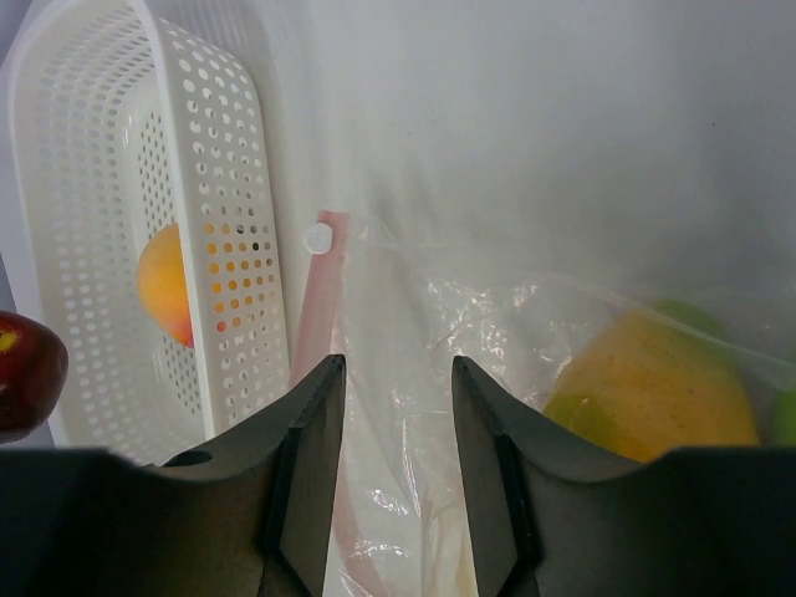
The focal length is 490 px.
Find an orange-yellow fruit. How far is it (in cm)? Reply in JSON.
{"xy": [162, 273], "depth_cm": 29.2}
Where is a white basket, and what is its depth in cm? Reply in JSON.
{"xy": [137, 123], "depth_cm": 42.2}
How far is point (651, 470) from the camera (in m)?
0.039
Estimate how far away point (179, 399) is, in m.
0.455
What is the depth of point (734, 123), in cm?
18.7
